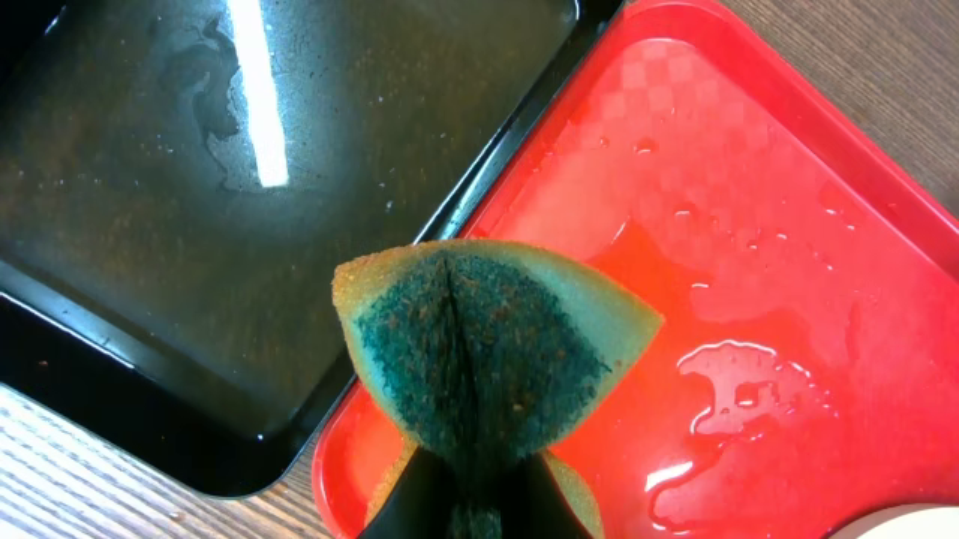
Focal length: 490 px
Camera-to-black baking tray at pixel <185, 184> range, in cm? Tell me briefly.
Roughly 20.4cm from the viewpoint.
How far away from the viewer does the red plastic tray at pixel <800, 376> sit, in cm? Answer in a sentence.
Its depth is about 26.0cm.
